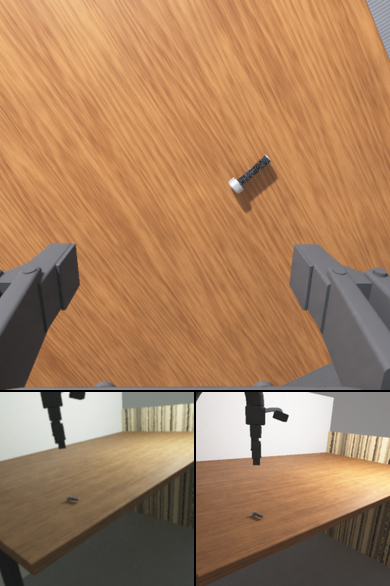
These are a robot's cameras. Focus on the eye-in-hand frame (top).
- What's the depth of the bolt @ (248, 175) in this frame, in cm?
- From the lens, the bolt @ (248, 175) is about 29.8 cm away.
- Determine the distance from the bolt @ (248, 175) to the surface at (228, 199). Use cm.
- Straight-line distance, the bolt @ (248, 175) to the surface at (228, 199): 3.4 cm.
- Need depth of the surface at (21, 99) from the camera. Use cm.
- Seen from the camera, the surface at (21, 99) lies at a depth of 28.5 cm.
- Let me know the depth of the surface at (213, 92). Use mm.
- From where the picture was taken, the surface at (213, 92) is about 287 mm away.
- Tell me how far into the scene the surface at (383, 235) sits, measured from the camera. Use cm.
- The depth of the surface at (383, 235) is 32.9 cm.
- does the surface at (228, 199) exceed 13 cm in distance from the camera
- yes
